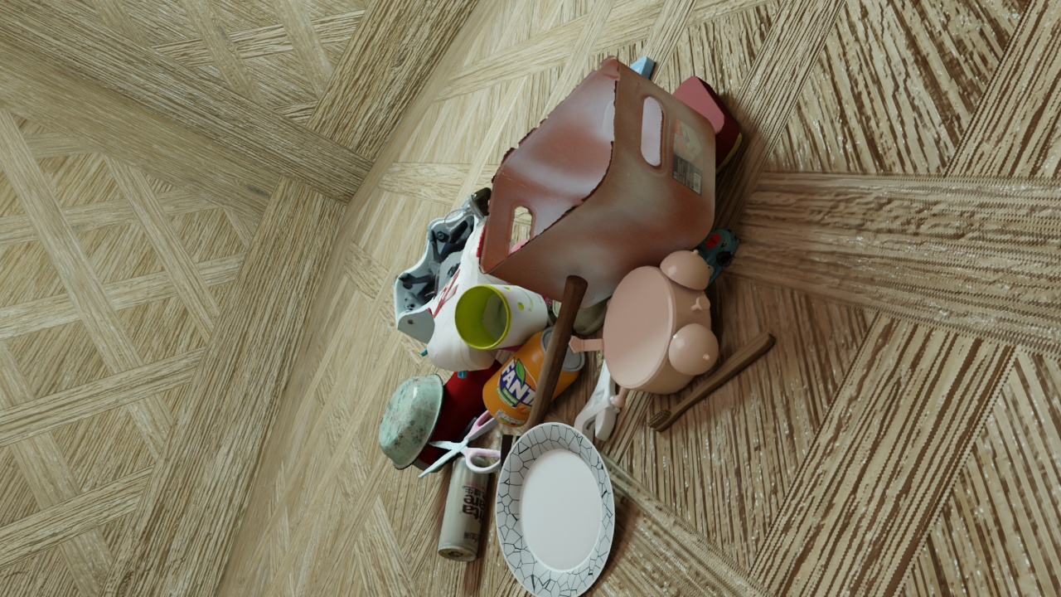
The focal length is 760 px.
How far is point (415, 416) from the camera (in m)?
1.16
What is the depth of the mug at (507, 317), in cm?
98.9
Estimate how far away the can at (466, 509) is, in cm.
105.4
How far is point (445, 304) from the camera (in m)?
1.04
